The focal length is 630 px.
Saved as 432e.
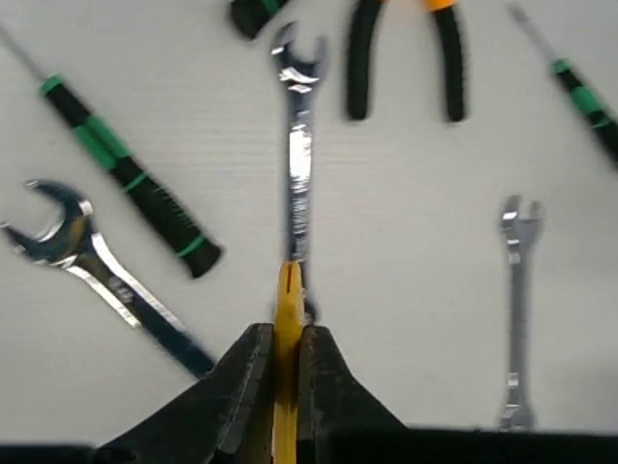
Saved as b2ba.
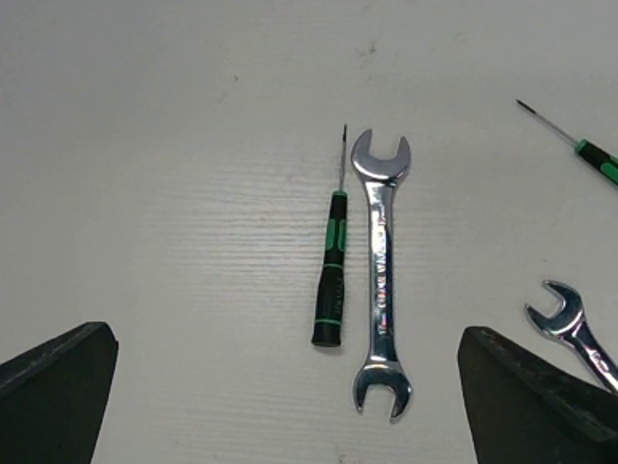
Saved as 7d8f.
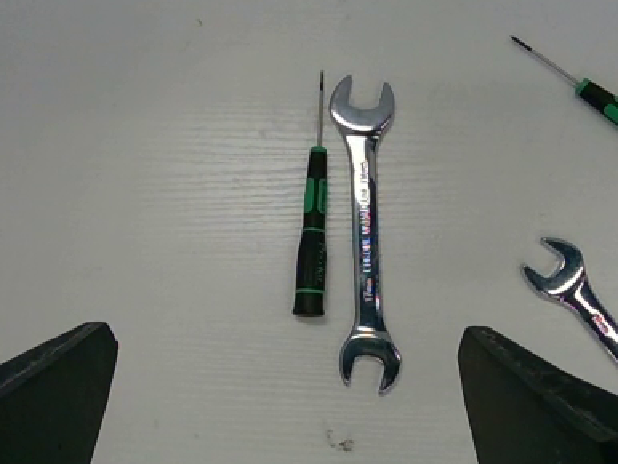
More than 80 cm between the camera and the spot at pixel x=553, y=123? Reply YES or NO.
NO
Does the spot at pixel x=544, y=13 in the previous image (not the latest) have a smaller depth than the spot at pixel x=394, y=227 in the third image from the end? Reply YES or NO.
NO
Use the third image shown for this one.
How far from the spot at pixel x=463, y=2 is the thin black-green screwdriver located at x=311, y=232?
16.7 cm
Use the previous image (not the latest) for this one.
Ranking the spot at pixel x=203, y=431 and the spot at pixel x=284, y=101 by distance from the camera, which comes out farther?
the spot at pixel x=284, y=101
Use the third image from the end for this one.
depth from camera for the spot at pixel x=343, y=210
31.4 cm
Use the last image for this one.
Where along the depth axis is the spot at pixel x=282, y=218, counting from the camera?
36.2 cm
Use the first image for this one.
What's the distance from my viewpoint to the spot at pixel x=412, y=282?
33.9 cm
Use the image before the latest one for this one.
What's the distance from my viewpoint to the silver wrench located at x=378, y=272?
38.4 cm
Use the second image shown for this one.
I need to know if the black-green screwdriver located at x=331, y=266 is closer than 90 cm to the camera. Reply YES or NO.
YES
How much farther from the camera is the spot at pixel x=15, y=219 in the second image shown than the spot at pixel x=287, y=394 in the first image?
28.6 cm
